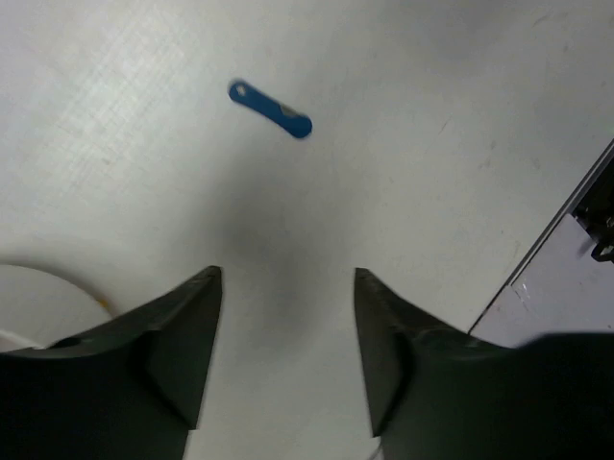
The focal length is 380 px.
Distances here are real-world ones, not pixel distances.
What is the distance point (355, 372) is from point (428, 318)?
26.9 cm

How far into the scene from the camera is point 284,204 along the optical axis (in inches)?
10.99

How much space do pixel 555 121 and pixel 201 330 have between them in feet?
1.16

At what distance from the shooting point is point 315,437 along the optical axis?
1.135 ft

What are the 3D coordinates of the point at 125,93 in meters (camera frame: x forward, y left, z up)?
(0.230, 0.112, 0.084)

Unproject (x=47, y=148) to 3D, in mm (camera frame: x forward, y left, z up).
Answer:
(225, 158, 50)

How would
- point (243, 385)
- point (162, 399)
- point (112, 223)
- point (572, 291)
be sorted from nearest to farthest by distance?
point (162, 399), point (112, 223), point (243, 385), point (572, 291)

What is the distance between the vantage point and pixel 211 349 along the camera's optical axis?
0.13 m

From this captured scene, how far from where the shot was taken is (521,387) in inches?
1.65

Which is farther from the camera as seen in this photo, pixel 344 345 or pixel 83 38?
pixel 344 345

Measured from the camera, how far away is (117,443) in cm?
7.0

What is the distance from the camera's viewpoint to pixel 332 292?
311mm

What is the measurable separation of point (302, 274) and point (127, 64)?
0.19m

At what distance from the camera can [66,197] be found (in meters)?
0.23

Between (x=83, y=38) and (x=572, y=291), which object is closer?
(x=83, y=38)

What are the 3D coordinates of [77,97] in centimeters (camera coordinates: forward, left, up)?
(22.3, 13.8, 8.0)

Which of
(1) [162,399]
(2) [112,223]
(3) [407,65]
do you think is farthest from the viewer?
(3) [407,65]

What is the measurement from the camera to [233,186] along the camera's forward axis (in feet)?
0.87

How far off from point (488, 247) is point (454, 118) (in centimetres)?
12.4

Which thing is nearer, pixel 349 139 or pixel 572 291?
pixel 349 139

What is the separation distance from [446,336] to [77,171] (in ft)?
0.79

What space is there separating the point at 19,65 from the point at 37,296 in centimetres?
14.2

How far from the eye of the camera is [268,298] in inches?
11.62
